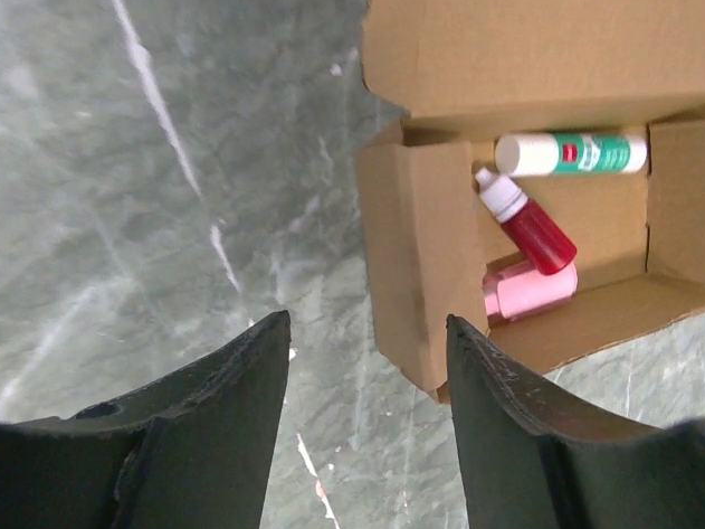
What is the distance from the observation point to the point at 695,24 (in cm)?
17.7

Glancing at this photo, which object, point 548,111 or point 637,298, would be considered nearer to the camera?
point 548,111

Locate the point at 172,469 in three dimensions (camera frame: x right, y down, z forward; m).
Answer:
(-0.025, 0.029, 0.069)

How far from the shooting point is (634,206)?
0.869 feet

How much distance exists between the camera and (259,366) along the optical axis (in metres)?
0.113

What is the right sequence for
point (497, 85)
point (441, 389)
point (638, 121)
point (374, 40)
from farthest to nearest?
point (638, 121) > point (441, 389) > point (497, 85) > point (374, 40)

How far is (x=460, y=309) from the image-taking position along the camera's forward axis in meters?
0.178

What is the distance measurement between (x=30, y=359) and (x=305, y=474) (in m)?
0.121

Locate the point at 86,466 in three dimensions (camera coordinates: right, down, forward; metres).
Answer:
(-0.027, 0.020, 0.050)

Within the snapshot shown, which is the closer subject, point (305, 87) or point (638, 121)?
point (305, 87)

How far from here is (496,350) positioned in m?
0.109

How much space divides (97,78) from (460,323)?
0.149 m

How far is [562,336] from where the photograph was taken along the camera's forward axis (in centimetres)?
22.2

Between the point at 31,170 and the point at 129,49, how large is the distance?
0.053 m

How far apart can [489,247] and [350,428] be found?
110mm

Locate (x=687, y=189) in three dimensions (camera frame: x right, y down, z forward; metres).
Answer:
(0.179, -0.040, 0.243)

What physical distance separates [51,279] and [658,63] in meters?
0.242

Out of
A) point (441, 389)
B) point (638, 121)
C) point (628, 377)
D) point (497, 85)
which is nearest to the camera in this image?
point (497, 85)

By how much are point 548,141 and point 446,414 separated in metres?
0.143

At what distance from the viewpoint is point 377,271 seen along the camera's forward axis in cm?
20.8

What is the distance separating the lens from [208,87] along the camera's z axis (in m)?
0.185

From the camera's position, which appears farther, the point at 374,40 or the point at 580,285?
the point at 580,285

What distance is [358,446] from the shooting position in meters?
0.231
